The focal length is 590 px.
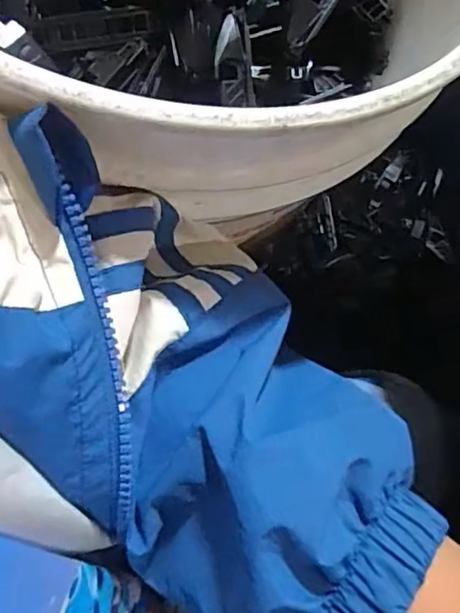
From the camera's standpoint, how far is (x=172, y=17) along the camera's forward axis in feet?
1.041

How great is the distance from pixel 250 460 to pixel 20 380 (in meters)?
0.072

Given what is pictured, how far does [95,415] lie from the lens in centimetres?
19.5

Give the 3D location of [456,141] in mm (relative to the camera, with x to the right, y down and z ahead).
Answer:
(265, -194, 643)

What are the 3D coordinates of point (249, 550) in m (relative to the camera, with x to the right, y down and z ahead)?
(0.007, 0.067, 0.191)

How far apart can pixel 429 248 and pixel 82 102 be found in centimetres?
53.1

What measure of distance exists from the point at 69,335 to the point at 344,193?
537 millimetres

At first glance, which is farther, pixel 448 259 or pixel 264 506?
pixel 448 259

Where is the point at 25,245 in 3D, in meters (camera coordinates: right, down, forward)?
(-0.061, -0.020, 0.181)

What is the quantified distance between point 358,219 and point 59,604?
1.666 feet

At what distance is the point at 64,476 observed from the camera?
0.199 m

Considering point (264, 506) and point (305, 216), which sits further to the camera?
point (305, 216)

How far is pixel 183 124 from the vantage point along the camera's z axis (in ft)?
0.537

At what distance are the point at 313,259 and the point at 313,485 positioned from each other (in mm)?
472

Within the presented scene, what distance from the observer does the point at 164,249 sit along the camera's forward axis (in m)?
0.254

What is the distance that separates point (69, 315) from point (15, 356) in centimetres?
2.1

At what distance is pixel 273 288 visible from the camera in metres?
0.246

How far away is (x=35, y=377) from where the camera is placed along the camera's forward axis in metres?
0.174

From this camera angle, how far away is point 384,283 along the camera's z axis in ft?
2.084

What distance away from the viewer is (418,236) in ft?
2.033
